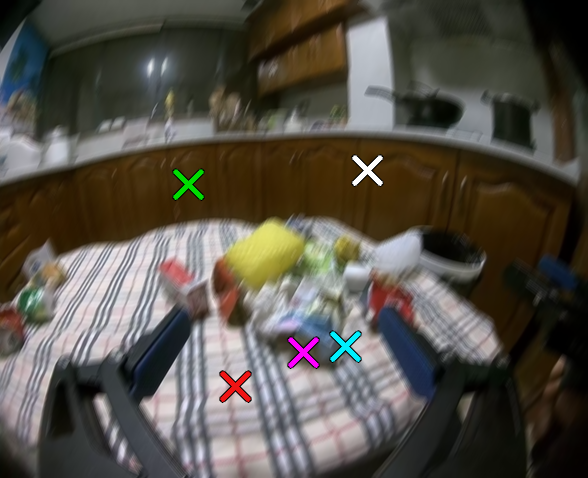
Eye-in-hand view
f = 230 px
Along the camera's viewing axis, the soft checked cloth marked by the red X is 18 cm out.
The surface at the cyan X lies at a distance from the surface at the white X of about 85 cm.
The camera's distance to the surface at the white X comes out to 90 cm.
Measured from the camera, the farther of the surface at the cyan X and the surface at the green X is the surface at the green X.
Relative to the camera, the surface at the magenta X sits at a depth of 22 cm.
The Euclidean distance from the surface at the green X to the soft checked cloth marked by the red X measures 150 cm.
